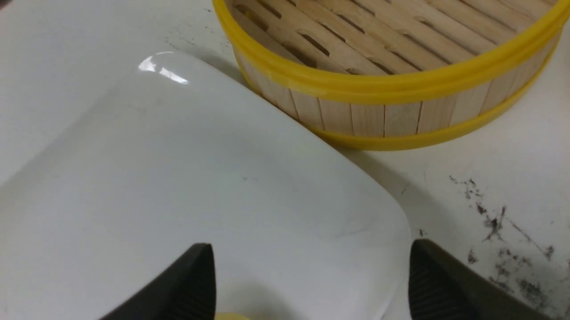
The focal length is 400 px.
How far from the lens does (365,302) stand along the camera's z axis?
207mm

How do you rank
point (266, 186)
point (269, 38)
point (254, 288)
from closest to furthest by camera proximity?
point (254, 288), point (266, 186), point (269, 38)

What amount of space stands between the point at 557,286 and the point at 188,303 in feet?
0.645

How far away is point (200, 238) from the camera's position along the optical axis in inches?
9.82

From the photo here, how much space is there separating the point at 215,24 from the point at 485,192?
0.244 m

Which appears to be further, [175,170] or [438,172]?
[175,170]

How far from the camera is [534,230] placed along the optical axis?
0.222 meters

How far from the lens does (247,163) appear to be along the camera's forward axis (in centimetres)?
26.6

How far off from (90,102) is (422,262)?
30.3 cm

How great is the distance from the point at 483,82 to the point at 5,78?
15.09 inches

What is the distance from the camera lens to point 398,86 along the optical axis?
0.652ft

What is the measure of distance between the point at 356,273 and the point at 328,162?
6.5cm

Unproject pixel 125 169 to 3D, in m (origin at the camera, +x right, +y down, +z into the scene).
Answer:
(-0.116, 0.001, 0.281)

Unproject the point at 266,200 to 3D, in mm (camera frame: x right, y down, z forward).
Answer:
(-17, 20, 252)

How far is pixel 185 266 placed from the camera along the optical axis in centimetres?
10.0

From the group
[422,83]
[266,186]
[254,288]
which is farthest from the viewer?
[266,186]

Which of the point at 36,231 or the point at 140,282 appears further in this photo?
the point at 36,231

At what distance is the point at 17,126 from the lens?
1.070 ft

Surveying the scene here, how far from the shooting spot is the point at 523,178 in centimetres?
23.7

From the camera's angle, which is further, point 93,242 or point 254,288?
point 93,242

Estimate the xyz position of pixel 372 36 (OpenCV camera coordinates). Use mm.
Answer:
(51, -86, 264)

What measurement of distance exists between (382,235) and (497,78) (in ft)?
0.326

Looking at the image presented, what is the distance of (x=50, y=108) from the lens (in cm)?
32.8
